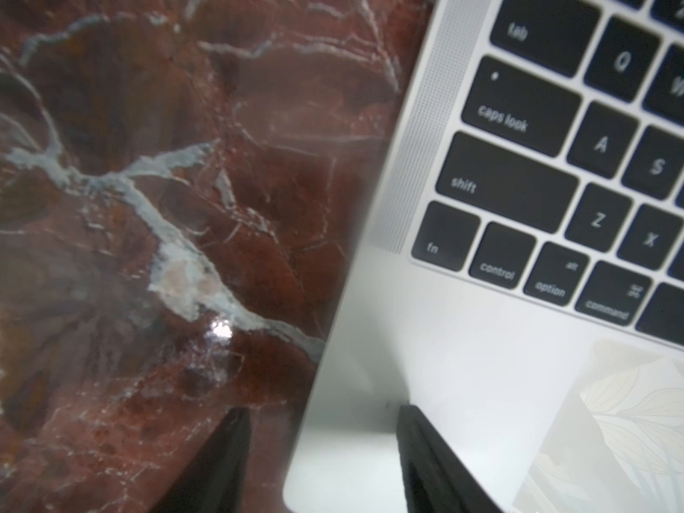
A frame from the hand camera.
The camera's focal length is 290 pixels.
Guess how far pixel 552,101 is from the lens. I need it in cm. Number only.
8.2
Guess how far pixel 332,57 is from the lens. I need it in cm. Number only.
8.0
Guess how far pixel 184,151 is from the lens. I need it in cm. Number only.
8.1
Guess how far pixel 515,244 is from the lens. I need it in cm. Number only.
9.0
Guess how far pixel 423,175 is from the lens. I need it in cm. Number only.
8.2
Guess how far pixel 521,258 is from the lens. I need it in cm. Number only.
9.1
